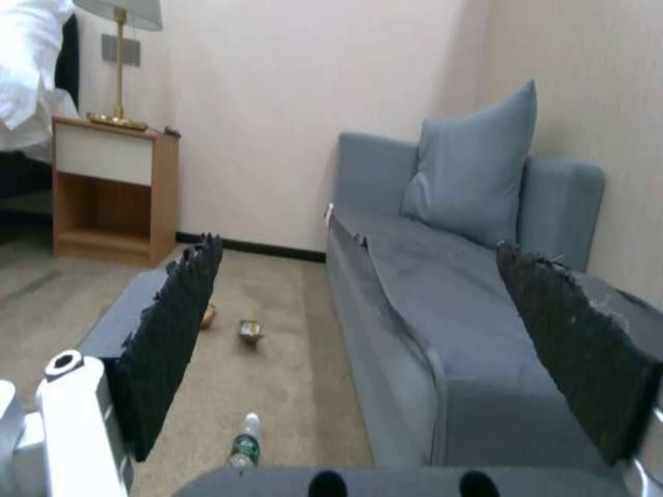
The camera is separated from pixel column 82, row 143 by 54.1 inches.
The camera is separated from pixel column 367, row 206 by 70.5 inches.
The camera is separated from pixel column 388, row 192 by 70.5 inches.
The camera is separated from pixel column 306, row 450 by 30.4 inches.
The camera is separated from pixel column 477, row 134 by 54.8 inches.
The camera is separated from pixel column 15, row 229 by 64.3 inches.
